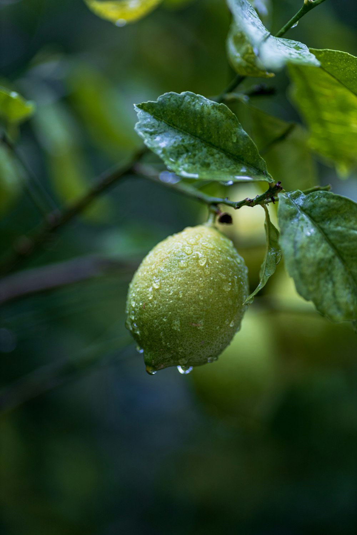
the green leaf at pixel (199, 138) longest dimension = 2.7 in.
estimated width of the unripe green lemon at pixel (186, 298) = 2.2 in.
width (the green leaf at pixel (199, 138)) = 1.4 in.
